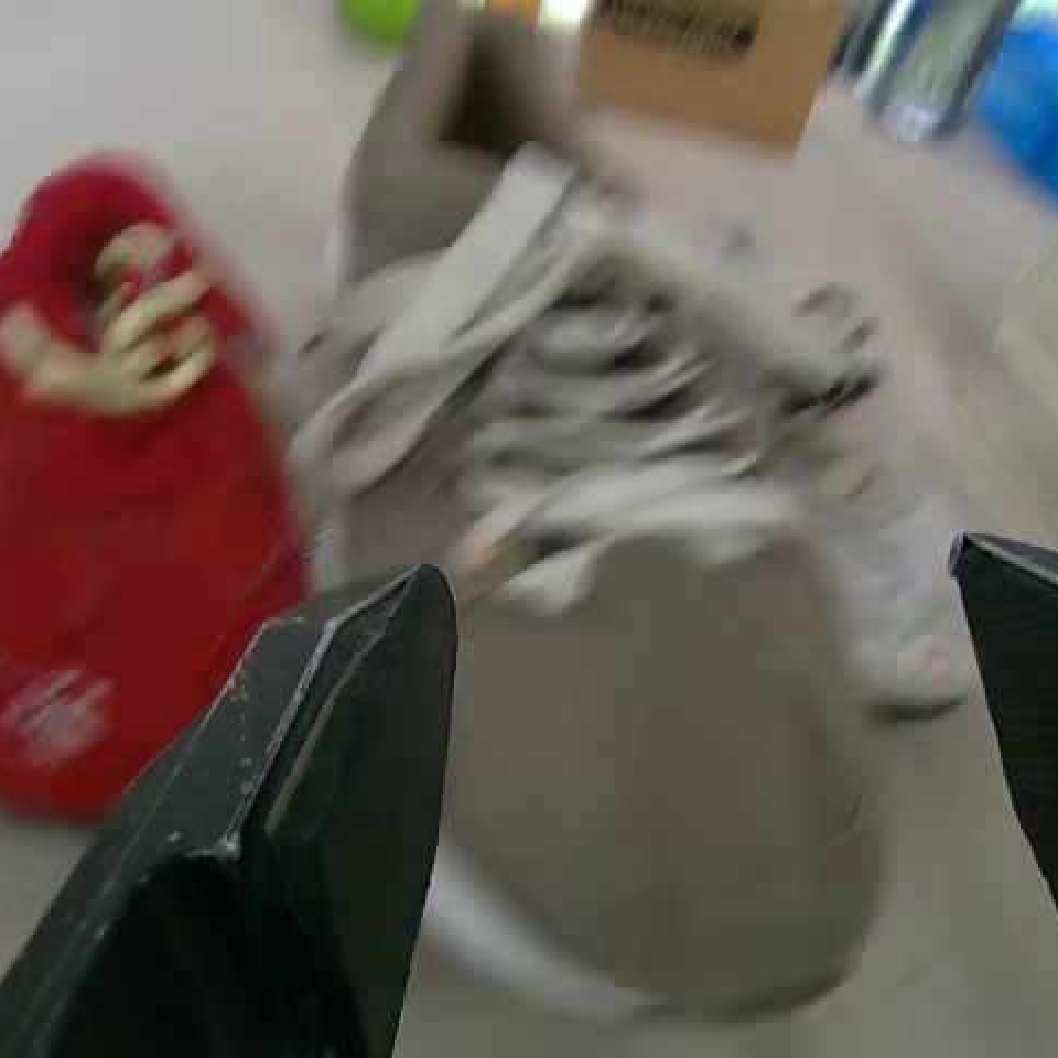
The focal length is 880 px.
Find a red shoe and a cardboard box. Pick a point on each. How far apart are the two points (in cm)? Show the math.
Red shoe: at (113, 541), depth ~ 15.7 cm
Cardboard box: at (735, 67), depth ~ 42.8 cm
Offset in the image plane ~ 27.3 cm
Depth offset = 42.8 - 15.7 = 27.1 cm
Distance = sqrt(offset in the image plane**2 + depth offset**2) = sqrt(27.3**2 + 27.1**2) = 38.5 cm
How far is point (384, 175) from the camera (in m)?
0.21
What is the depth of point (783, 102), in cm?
44.1
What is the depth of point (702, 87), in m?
0.44
